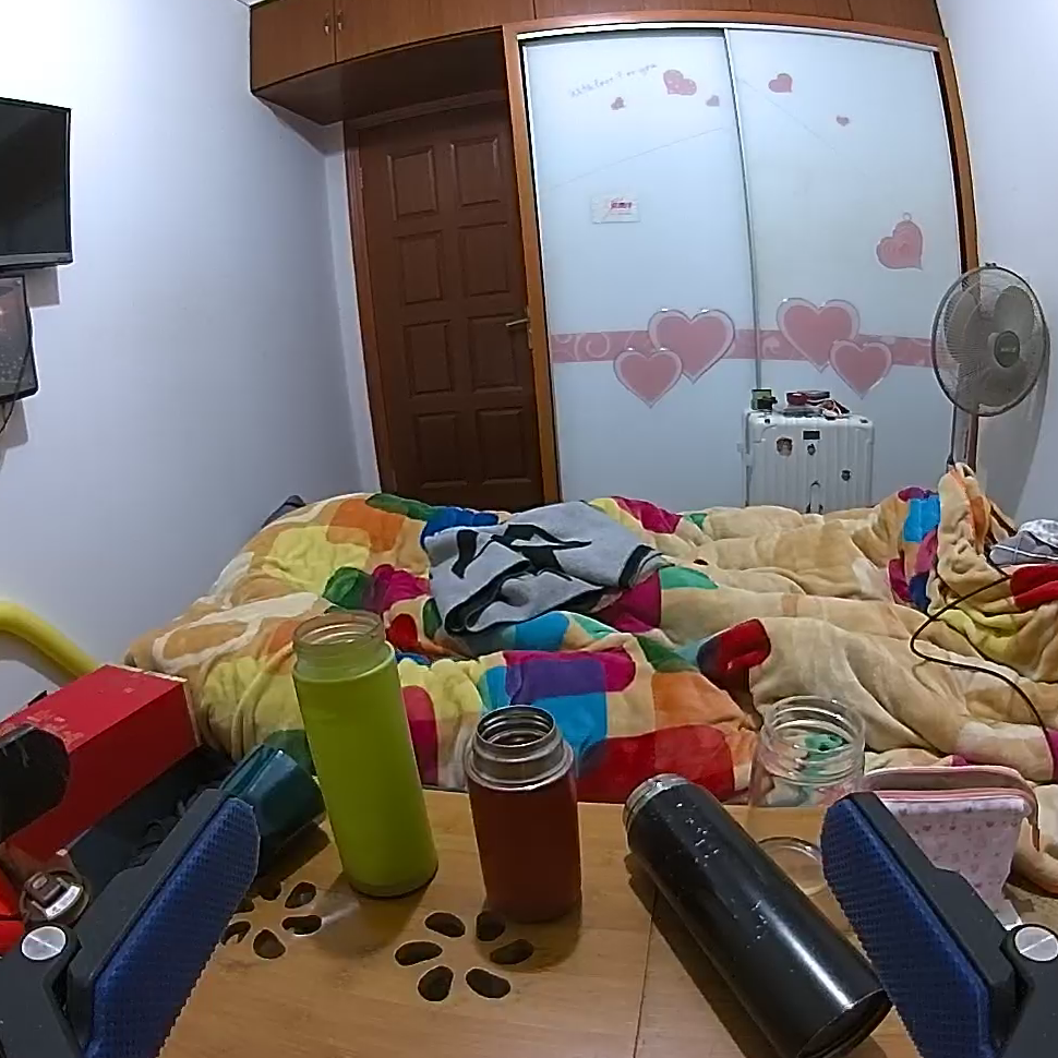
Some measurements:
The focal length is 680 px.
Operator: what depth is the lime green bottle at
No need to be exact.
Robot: around 14 inches
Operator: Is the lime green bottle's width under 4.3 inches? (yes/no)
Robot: yes
